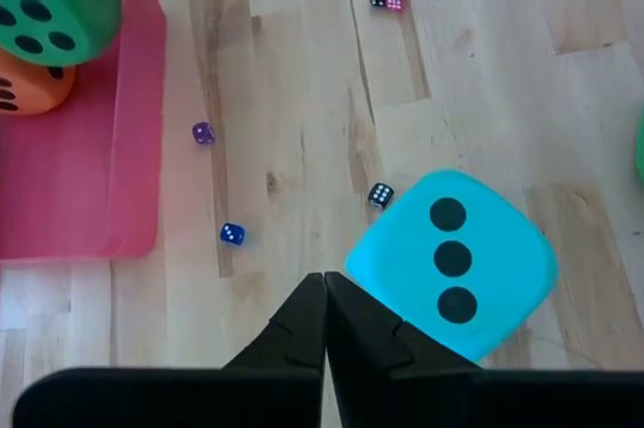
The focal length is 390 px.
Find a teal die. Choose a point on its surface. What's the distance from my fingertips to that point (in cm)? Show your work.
Where the fingertips would meet: pixel (325, 286), depth ~ 11.0 cm
Teal die: pixel (451, 257), depth ~ 18.2 cm
Forward = object depth - fingertip depth = 18.2 - 11.0 = 7.2 cm
Right of the fingertips ~ 6.6 cm
Down from the fingertips ~ -0.1 cm
Straight-line distance = sqrt(forward**2 + right**2 + down**2) = sqrt(7.2**2 + 6.6**2 + (-0.1)**2) = 9.8 cm
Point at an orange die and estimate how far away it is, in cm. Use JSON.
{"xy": [16, 87], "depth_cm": 31.9}
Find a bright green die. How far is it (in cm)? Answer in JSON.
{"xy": [53, 31], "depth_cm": 27.8}
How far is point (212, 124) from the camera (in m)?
0.321
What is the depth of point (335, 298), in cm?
8.7
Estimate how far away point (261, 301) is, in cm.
27.9
